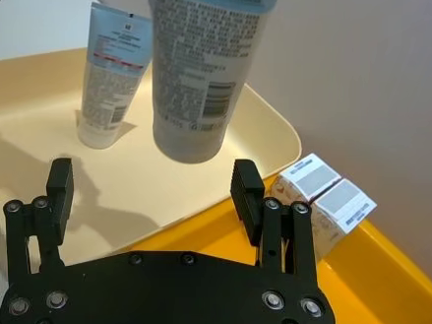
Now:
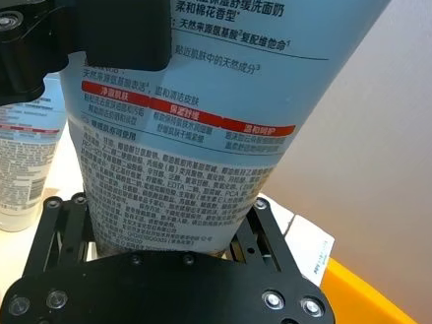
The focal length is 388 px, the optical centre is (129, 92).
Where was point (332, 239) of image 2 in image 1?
[373, 204]
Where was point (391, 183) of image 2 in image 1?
out of view
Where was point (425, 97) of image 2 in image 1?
out of view
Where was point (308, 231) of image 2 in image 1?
[351, 193]
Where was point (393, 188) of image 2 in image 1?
out of view
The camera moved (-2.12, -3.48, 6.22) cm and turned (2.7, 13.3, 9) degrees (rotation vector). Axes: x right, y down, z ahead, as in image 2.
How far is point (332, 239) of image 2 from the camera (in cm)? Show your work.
Same point in image 1: (373, 204)
Lens distortion: small
Without the rotation = (373, 204) rotated by (-2.7, -13.3, -9) degrees = (278, 181)
Parallax in y = 181 − 239 = -58 px
Pixels from centre = 181 − 92 = 89 px
Depth = (focal length × move down − pixels from centre × move ahead) / parallax = (388 × (-3.48) − 89 × 6.22) / (-58) = (-1350.24 − 553.58) / (-58) = -1903.82 / (-58) = 32.8 cm
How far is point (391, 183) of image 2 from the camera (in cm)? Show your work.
Same point in image 1: out of view, so can't triangulate
Depth by eye ≈ 32.8 cm
